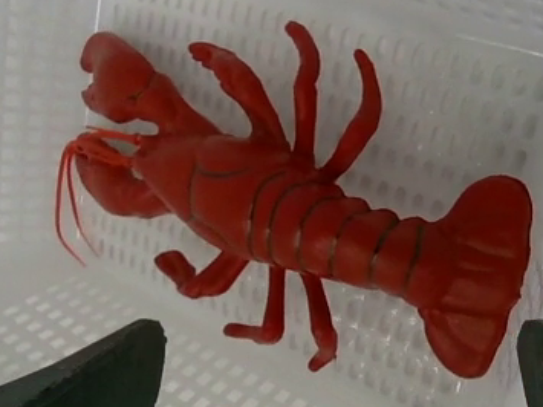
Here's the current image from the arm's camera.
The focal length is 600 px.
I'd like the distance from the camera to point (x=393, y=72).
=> 27.2 centimetres.
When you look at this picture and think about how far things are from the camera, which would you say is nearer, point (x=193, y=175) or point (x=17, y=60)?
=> Point (x=193, y=175).
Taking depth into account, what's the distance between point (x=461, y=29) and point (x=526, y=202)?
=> 8.5 centimetres.
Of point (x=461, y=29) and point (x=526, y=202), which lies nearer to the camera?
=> Point (x=526, y=202).
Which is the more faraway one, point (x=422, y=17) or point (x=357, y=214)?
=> Point (x=422, y=17).
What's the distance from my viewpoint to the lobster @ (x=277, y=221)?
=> 23.7 centimetres.
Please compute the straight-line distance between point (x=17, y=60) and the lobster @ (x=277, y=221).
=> 20.6 centimetres.
